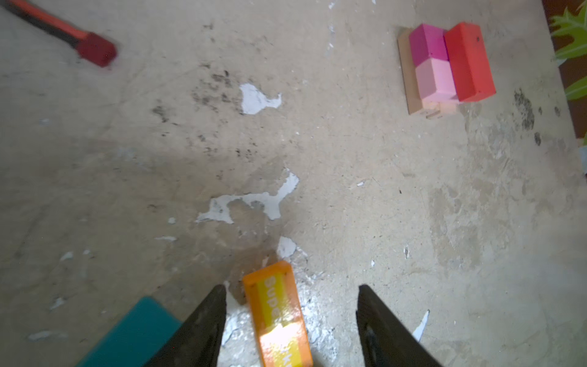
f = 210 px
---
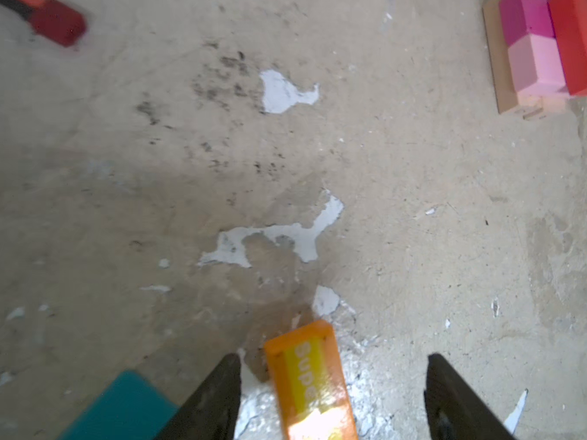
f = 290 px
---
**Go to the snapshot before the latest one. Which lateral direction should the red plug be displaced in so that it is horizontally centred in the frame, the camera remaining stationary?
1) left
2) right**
2

